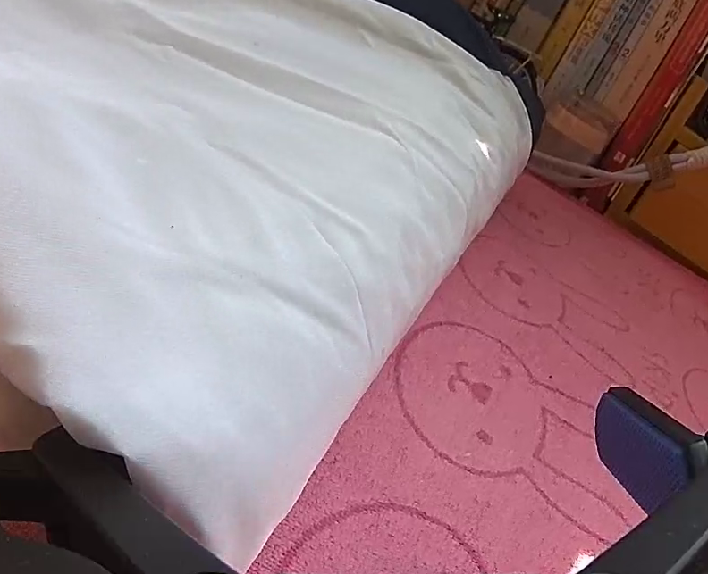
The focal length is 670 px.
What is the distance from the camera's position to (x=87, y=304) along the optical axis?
0.346ft

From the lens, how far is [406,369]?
0.220 m

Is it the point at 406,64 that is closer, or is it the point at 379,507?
the point at 379,507

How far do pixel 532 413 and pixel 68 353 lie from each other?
6.91 inches

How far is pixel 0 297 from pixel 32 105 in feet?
0.174

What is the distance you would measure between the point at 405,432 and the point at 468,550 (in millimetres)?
42

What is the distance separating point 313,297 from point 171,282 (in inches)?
1.16

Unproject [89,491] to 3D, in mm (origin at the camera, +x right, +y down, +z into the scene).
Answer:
(-34, 26, 78)

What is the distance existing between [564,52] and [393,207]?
0.380 meters

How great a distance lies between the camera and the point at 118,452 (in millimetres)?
91

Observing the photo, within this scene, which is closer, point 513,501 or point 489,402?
point 513,501

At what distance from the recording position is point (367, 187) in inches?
6.36

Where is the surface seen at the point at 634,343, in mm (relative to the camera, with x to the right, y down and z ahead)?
(141, 30, 318)

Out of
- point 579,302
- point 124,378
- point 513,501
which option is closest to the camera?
point 124,378

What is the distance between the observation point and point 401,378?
21.5 centimetres

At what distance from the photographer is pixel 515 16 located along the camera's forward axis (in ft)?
1.559

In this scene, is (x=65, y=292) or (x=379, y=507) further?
(x=379, y=507)

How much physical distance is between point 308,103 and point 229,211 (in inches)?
2.10

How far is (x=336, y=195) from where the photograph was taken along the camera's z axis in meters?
0.156

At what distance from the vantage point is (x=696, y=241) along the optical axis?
44.5cm

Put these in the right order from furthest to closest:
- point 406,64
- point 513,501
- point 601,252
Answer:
point 601,252 → point 406,64 → point 513,501

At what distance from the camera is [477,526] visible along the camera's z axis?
17.7cm

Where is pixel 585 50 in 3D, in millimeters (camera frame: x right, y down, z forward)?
(173, -178, 462)
